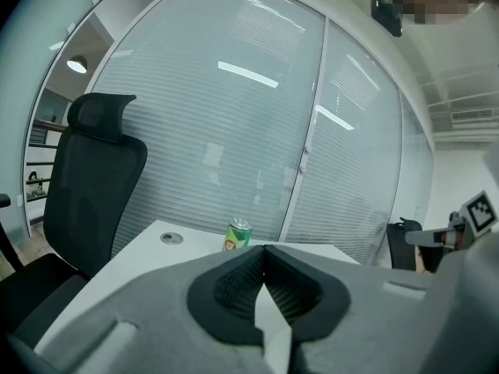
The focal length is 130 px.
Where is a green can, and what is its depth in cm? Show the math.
Pixel: (238, 234)
Edge pixels: (226, 233), (249, 238)
Size in the image = √((249 − 226)² + (238 − 233)²) = 24 px
Real size ≈ 5.8 cm
Depth = focal length × real size / size in the image = 130 × 5.8 / 24 = 31.4 cm
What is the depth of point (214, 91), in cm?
45.0
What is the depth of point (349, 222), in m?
0.744
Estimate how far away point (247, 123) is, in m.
0.505
